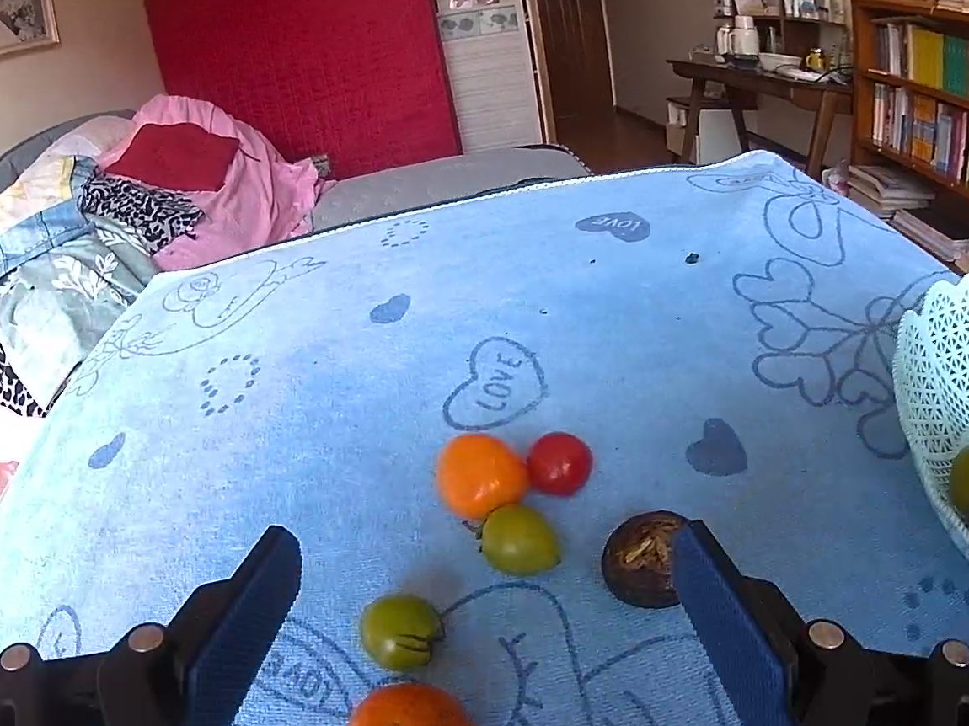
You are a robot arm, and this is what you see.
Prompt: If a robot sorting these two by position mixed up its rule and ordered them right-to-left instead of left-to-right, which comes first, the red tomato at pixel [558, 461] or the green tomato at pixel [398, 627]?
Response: The red tomato.

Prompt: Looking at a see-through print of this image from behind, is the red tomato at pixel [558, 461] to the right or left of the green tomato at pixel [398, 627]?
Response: Left.

